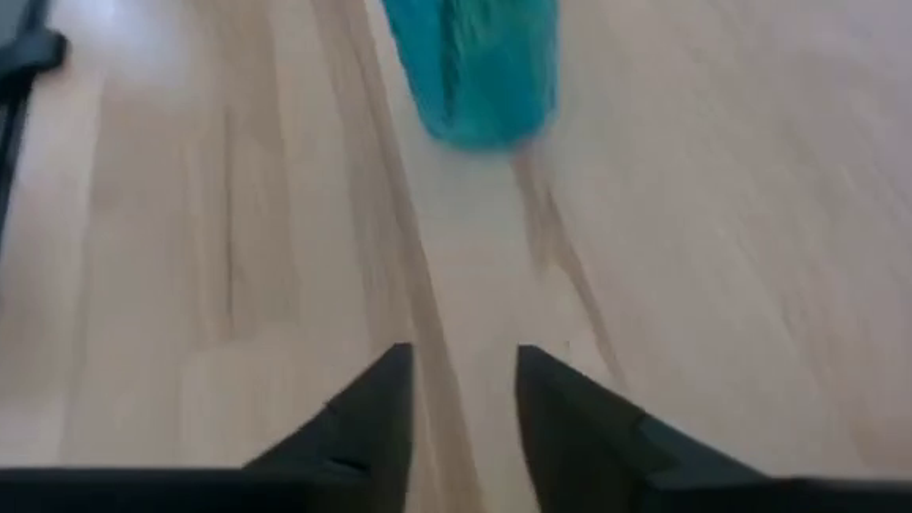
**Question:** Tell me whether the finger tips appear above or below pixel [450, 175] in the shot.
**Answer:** below

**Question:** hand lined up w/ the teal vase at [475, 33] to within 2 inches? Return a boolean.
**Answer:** false

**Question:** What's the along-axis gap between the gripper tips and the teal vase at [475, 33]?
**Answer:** 7 centimeters

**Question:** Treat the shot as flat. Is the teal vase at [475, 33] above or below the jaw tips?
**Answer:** above

